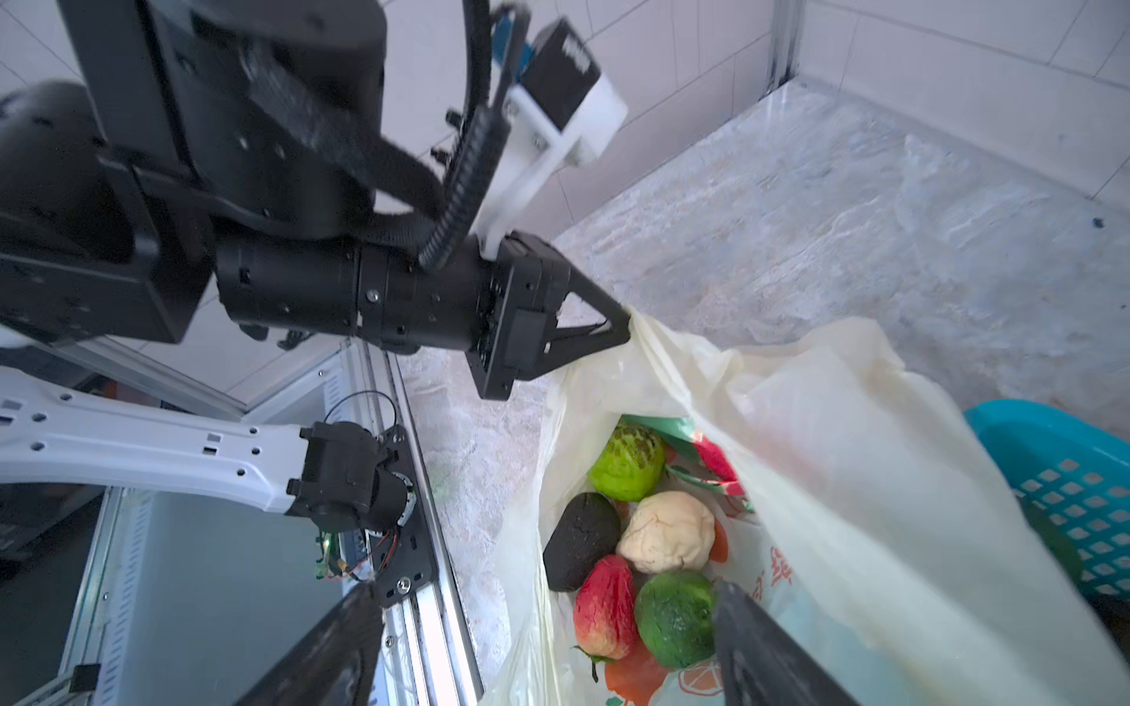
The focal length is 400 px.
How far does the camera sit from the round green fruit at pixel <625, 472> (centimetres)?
34.9 centimetres.
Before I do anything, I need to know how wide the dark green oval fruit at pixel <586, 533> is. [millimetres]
Just about 50 millimetres.
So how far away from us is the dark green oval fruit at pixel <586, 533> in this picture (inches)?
I'd estimate 13.8 inches.
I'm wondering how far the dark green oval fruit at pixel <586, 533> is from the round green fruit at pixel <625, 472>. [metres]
~0.061 metres
